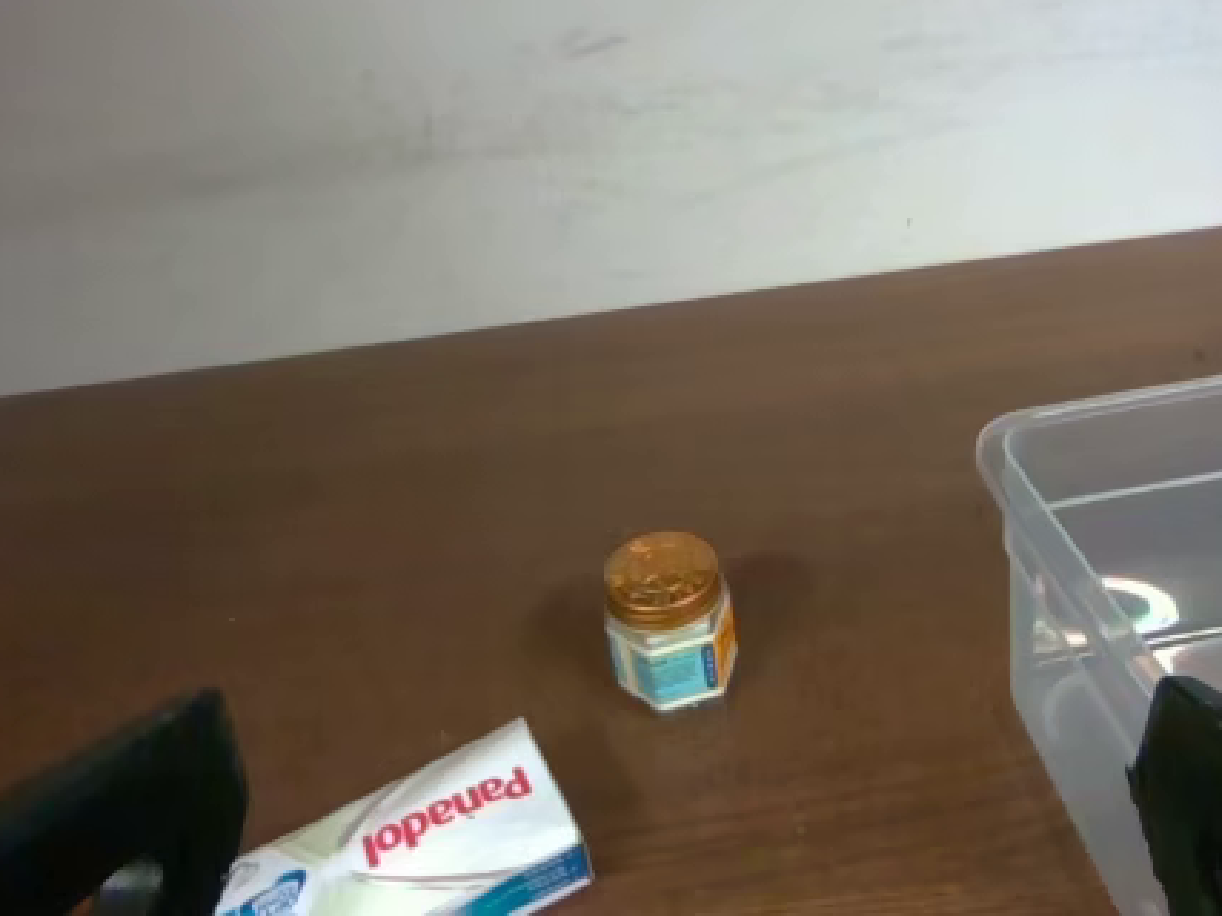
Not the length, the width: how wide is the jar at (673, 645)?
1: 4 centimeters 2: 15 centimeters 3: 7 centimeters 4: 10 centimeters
1
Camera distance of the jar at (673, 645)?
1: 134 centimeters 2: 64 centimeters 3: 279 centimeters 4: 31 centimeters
4
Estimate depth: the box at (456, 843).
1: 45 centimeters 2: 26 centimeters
2
